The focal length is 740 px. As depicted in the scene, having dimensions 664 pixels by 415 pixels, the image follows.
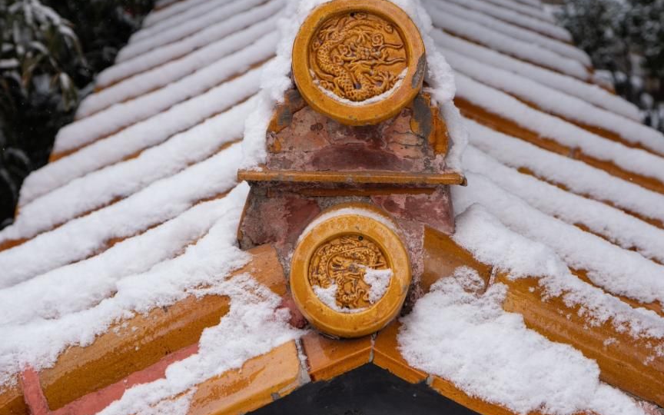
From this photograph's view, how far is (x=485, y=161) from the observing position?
1.68m

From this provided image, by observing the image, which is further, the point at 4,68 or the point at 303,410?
the point at 4,68

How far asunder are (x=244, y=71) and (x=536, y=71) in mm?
1107

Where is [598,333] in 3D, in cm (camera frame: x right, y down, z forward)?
(40, 19, 111)

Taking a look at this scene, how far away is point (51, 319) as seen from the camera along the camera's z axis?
1.34 meters

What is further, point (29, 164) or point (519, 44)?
point (29, 164)

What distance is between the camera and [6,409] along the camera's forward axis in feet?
3.75

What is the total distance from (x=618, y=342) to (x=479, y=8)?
2481mm

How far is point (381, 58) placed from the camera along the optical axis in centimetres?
102

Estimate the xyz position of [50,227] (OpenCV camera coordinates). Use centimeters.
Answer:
(-77, 5, 207)

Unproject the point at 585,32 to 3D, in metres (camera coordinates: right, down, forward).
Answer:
(3.10, -2.14, 8.77)

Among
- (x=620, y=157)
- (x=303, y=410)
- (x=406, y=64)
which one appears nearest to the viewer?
(x=406, y=64)

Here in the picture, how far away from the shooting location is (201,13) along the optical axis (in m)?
3.36

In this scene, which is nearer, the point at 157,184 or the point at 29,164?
the point at 157,184

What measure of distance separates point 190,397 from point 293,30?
610 millimetres

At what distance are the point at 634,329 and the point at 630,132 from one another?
155 centimetres

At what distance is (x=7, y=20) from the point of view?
2899 millimetres

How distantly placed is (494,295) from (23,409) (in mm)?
733

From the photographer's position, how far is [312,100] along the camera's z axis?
1.04m

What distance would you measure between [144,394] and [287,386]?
217mm

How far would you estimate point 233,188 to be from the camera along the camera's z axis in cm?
153

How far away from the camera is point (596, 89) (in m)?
2.79

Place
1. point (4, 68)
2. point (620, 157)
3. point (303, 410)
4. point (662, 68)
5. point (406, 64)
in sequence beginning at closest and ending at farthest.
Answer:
point (406, 64) < point (303, 410) < point (620, 157) < point (4, 68) < point (662, 68)
